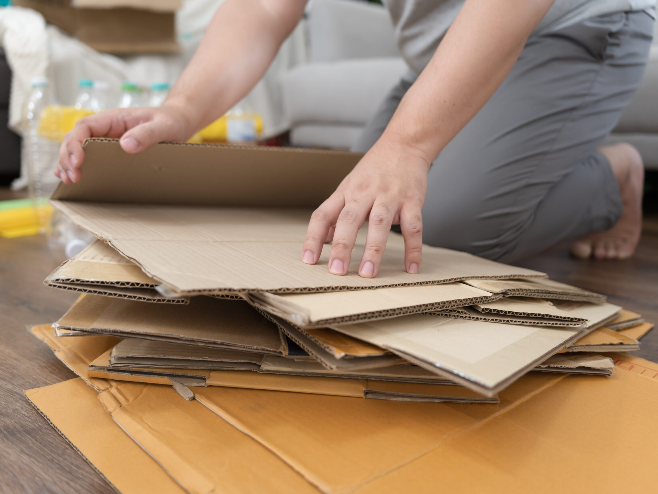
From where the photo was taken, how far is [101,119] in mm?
689

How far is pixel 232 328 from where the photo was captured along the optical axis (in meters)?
0.51

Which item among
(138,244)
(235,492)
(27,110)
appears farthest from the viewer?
(27,110)

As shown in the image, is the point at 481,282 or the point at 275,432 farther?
the point at 481,282

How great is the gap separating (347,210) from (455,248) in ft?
1.38

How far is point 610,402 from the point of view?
1.67ft

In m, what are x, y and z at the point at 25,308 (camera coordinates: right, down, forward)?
(-0.44, 0.09, 0.76)

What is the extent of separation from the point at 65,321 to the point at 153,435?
0.16 m

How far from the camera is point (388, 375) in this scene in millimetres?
485

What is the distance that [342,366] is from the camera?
16.6 inches

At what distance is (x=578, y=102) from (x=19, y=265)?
1067 mm

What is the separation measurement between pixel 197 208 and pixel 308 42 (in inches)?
113

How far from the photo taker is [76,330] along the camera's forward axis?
0.49m

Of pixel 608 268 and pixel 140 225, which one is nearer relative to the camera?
pixel 140 225

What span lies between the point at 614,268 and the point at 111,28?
2474 millimetres

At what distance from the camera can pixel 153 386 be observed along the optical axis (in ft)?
1.65

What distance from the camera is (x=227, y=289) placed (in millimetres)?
415

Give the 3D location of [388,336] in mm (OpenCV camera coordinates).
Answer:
(50, 76, 444)

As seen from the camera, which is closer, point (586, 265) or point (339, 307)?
point (339, 307)

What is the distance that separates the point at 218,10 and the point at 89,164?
0.44m

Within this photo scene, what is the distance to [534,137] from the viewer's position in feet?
2.88

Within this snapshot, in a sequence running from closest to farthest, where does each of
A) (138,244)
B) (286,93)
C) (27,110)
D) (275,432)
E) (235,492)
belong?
1. (235,492)
2. (275,432)
3. (138,244)
4. (27,110)
5. (286,93)

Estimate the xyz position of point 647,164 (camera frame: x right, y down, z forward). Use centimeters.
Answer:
(102, -26, 166)
